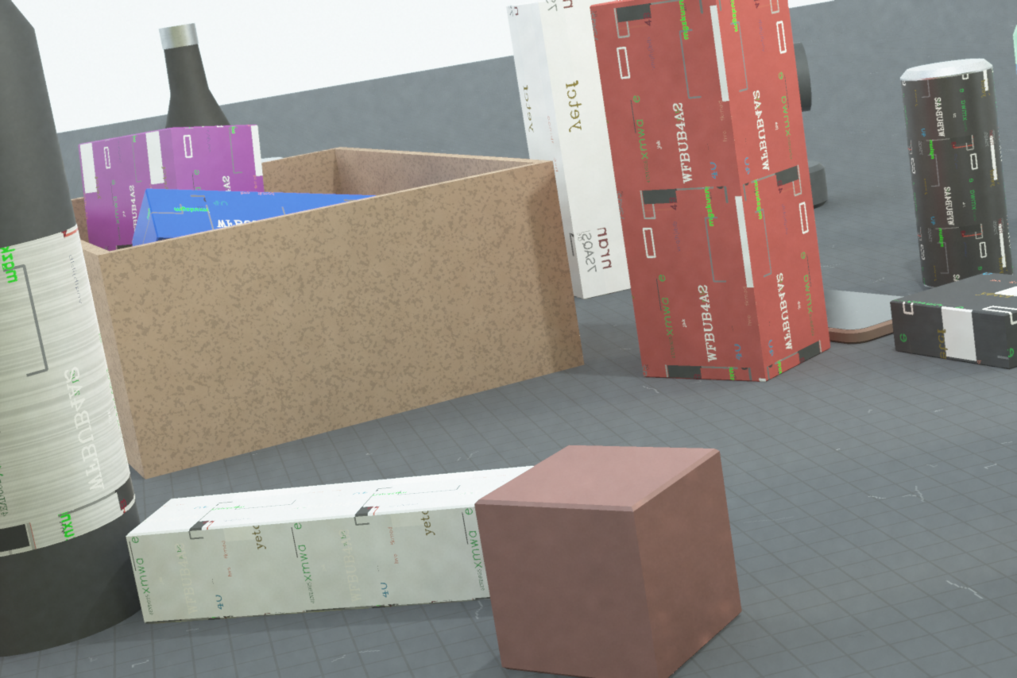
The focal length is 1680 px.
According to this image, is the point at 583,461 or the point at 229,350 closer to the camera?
the point at 583,461

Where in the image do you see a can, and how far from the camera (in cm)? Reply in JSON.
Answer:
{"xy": [956, 171], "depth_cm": 97.8}

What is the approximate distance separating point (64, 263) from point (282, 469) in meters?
0.235

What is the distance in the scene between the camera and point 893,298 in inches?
38.51

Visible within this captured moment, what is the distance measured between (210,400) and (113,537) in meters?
0.229

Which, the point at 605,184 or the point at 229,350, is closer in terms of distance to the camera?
the point at 229,350

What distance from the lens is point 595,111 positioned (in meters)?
1.150

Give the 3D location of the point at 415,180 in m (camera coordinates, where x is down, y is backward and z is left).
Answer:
(-0.108, -1.139, 0.063)

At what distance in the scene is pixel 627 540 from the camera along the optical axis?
51.5 cm

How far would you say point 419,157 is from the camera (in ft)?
3.681

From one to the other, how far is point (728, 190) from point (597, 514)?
0.368m

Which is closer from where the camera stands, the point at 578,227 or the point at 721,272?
the point at 721,272

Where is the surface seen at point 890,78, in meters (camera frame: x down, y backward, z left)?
(-0.382, -2.462, -0.561)

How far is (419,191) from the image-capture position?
3.015 feet

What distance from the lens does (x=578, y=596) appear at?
1.743 feet

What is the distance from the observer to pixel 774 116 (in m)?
0.870

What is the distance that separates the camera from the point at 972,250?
38.85 inches

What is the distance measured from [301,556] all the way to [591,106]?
58.4 centimetres
